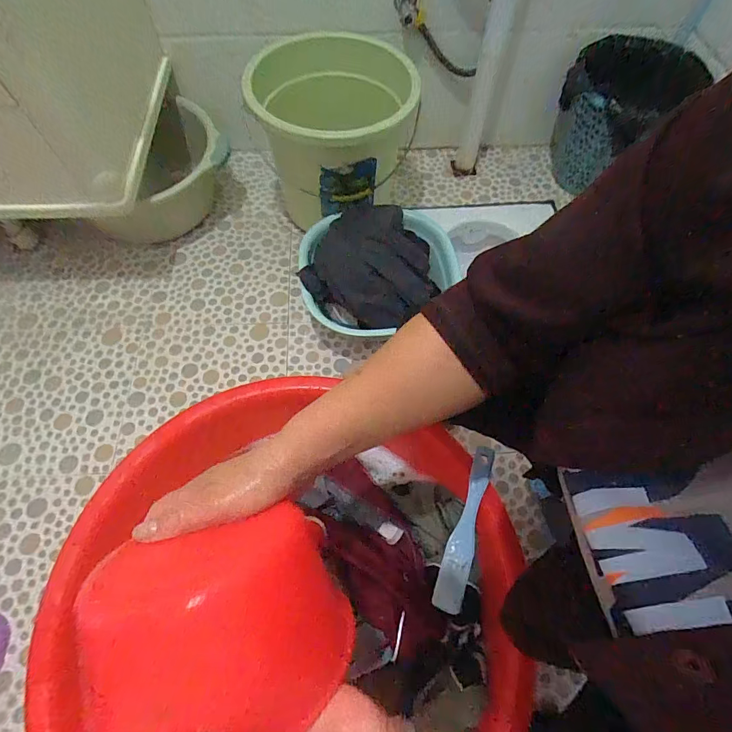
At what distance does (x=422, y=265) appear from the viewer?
772mm

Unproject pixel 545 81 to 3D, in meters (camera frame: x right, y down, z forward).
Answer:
(0.471, -0.748, 1.053)

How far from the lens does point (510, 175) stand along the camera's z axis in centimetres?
105.2

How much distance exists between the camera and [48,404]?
748 millimetres

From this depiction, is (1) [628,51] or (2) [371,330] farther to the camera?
(1) [628,51]

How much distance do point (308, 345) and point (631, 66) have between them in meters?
0.928

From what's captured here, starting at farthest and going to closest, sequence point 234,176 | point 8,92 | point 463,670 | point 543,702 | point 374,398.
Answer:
1. point 234,176
2. point 8,92
3. point 463,670
4. point 543,702
5. point 374,398

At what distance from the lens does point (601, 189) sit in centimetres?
23.4

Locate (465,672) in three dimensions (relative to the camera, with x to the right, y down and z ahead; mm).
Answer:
(115, 354, 463)

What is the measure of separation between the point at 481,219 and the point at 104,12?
939mm

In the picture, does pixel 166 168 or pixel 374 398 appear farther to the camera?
pixel 166 168

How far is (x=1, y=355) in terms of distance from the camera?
0.785m

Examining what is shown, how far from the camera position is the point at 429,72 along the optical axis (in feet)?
2.874

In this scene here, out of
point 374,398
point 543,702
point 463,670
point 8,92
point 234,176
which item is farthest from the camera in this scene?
point 234,176

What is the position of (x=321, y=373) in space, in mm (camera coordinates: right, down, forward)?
(-87, 14, 796)

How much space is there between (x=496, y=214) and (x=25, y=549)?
45.84 inches

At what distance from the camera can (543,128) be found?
1165 mm

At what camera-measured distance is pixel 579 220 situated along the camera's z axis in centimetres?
25.2

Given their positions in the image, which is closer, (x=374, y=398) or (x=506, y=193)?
(x=374, y=398)

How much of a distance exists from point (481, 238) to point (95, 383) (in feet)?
3.022

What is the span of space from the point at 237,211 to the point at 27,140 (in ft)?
1.453

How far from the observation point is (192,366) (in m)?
0.794

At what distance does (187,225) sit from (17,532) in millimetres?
696
